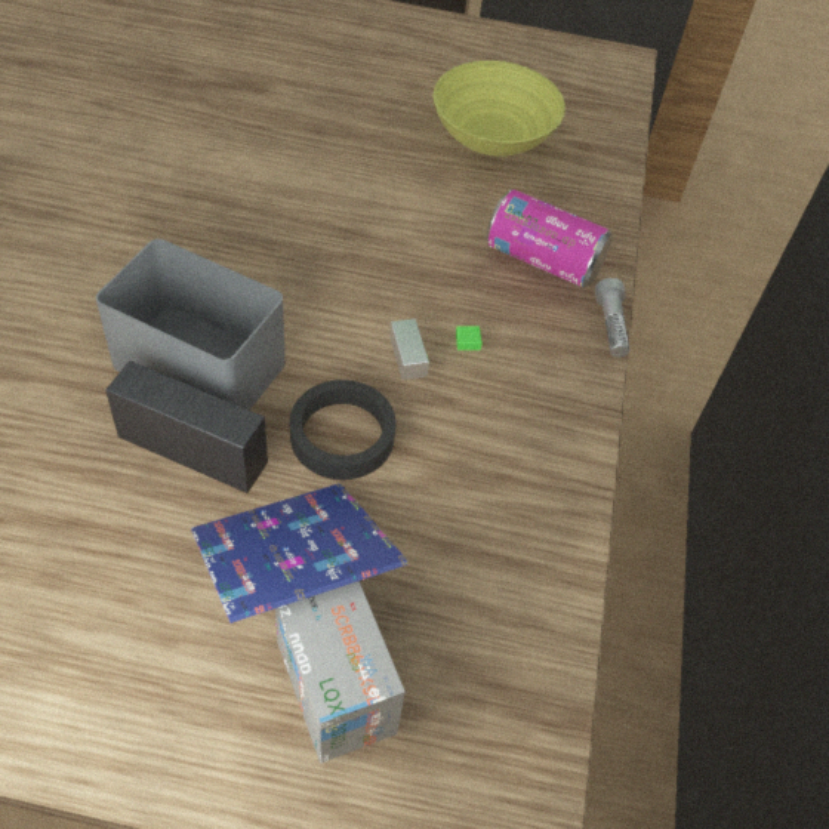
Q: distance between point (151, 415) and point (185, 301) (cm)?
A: 17.9
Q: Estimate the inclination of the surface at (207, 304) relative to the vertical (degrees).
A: 0
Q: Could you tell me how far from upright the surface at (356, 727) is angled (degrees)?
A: 0
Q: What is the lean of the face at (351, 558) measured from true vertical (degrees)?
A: 55
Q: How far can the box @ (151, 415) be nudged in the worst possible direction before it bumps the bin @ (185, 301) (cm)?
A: 2.1
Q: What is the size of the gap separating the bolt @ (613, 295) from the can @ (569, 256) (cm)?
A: 0.7
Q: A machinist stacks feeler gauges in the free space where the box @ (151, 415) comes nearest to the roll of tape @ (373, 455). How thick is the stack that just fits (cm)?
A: 2.6
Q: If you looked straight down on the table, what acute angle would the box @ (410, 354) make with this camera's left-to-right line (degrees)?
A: 77
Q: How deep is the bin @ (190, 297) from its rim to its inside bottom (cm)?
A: 9.2
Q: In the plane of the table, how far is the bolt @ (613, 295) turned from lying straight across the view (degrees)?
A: 90
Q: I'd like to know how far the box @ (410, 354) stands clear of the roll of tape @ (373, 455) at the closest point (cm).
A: 4.1
